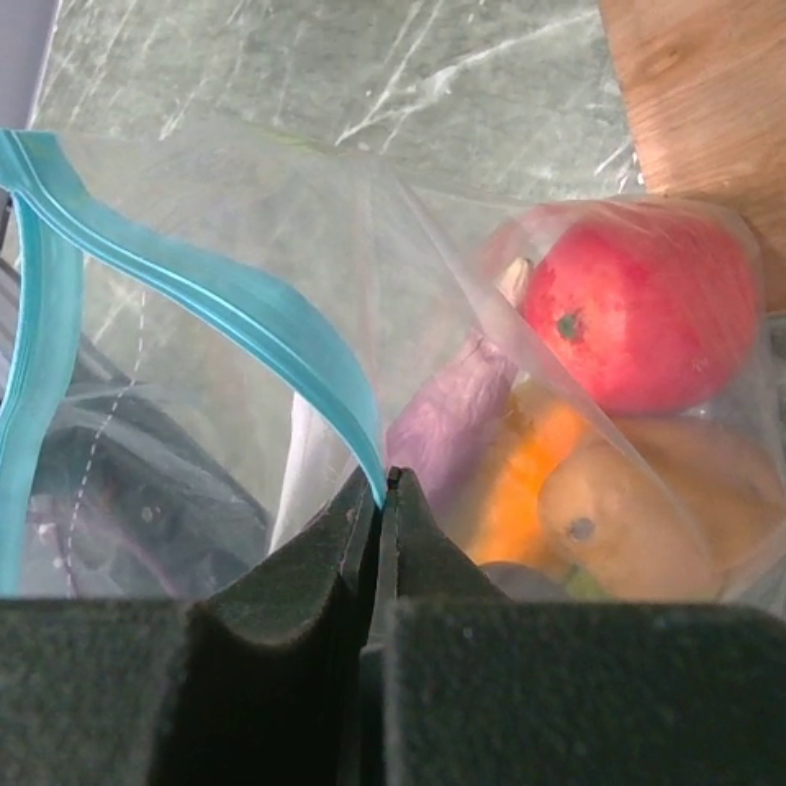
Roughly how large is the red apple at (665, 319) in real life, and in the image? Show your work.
Real size ≈ 7.1 cm
Edge pixels: (576, 222), (725, 384)
Apparent size = sqrt((725 - 576)^2 + (384 - 222)^2) = 220 px
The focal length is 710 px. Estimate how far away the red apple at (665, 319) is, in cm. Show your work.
Distance from the camera = focal length * real size / apparent size = 710 * 7.1 / 220 = 22.9 cm
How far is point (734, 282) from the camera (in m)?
0.23
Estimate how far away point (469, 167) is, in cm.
34.5
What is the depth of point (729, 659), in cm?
3.1
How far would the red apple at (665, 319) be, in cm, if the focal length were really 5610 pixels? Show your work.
Distance from the camera = focal length * real size / apparent size = 5610 * 7.1 / 220 = 181.1 cm
